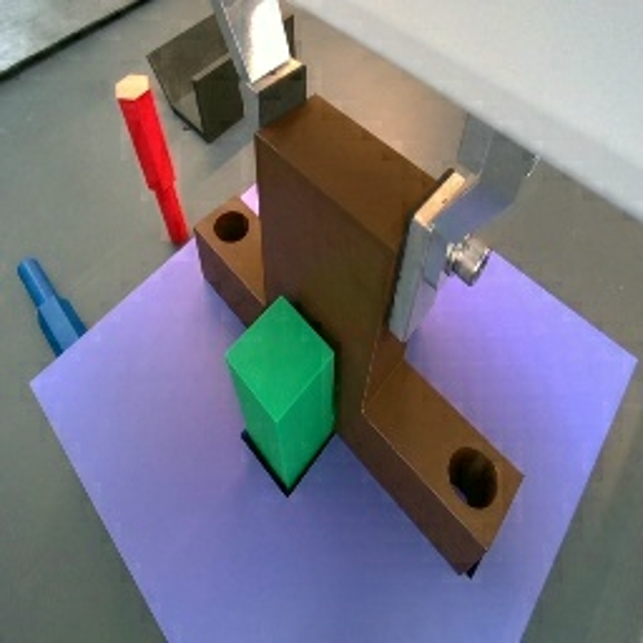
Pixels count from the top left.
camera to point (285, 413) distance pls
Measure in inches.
approx. 5.4 in
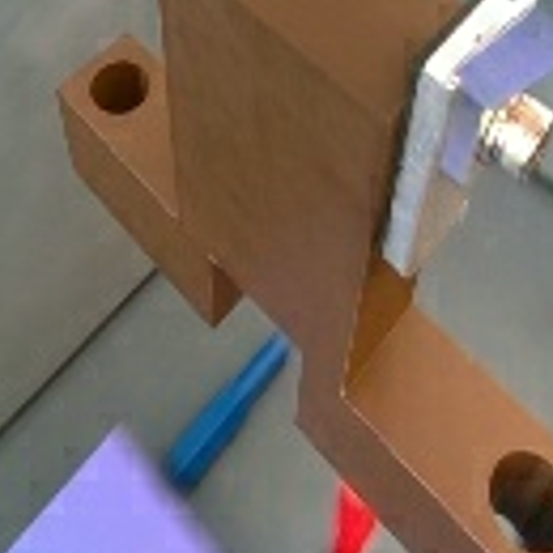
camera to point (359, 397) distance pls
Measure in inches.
approx. 6.9 in
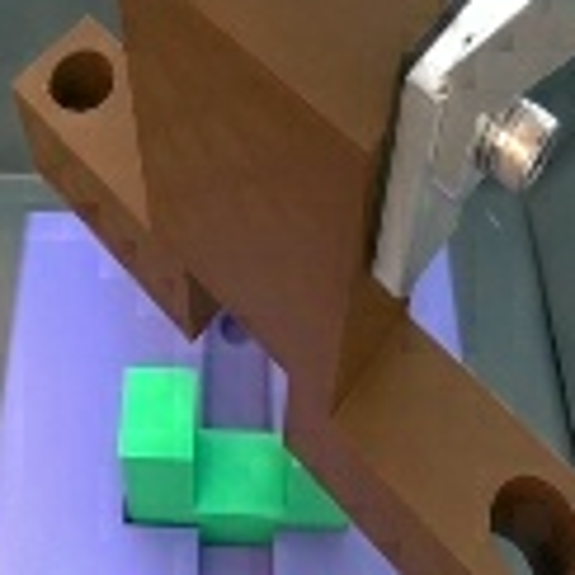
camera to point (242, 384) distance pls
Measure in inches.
approx. 15.2 in
